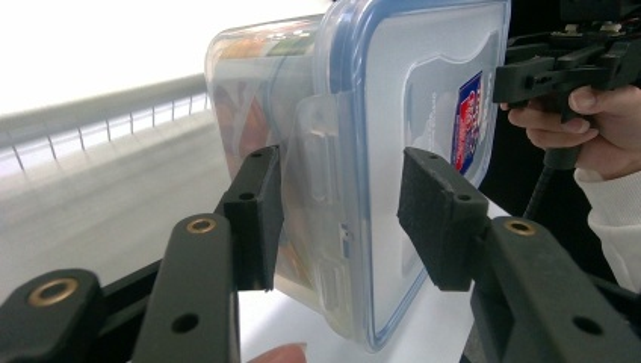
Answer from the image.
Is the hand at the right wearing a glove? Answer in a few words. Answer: No, it's bare.
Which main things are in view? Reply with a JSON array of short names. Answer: ["plastic container with lid", "black gripper jaws", "hand", "second black gripper device"]
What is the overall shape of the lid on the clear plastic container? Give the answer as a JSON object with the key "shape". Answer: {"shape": "rounded rectangle"}
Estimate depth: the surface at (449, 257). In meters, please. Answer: around 0.084 m
